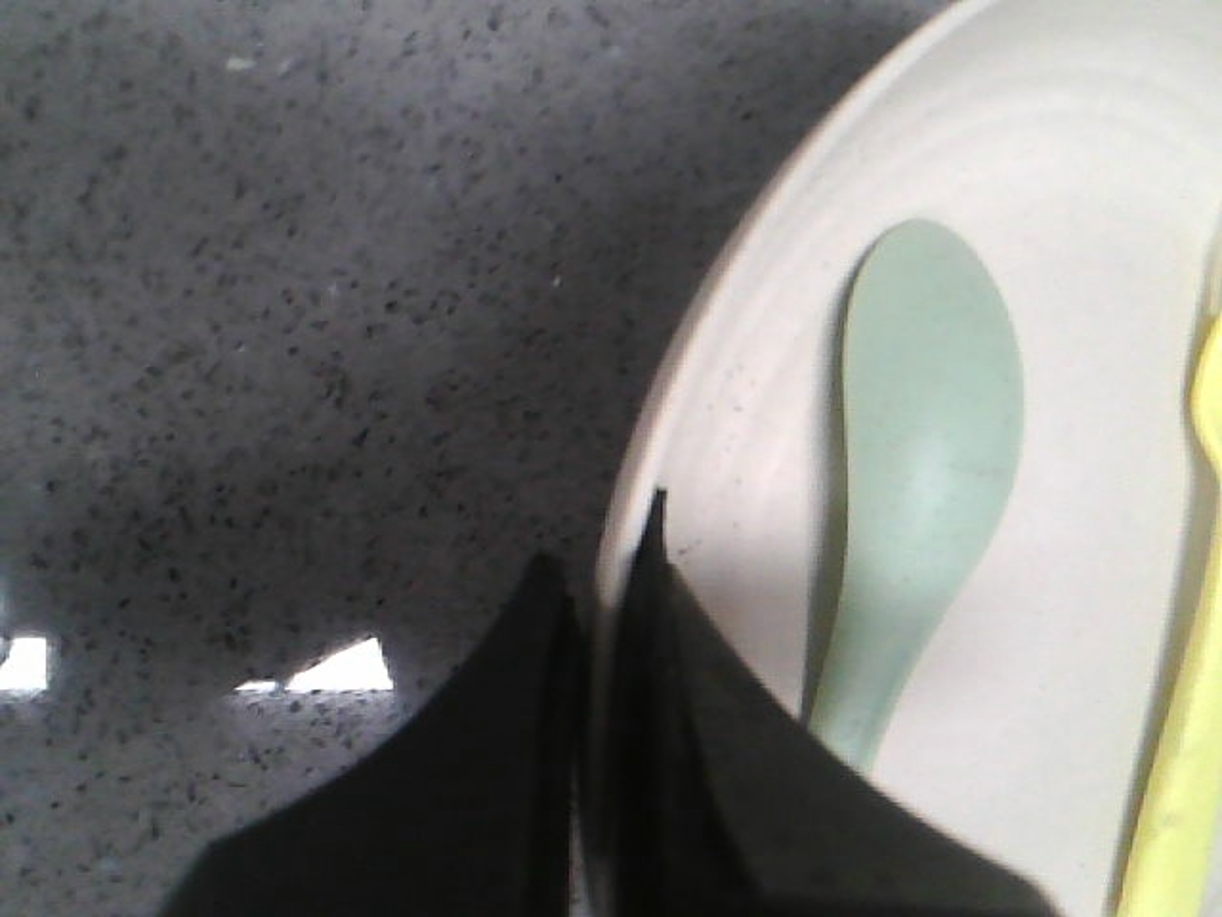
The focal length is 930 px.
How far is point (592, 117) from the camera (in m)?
0.211
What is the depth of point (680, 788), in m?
0.073
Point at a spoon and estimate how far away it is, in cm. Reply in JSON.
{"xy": [930, 348], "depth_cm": 17.2}
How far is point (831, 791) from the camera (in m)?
0.070
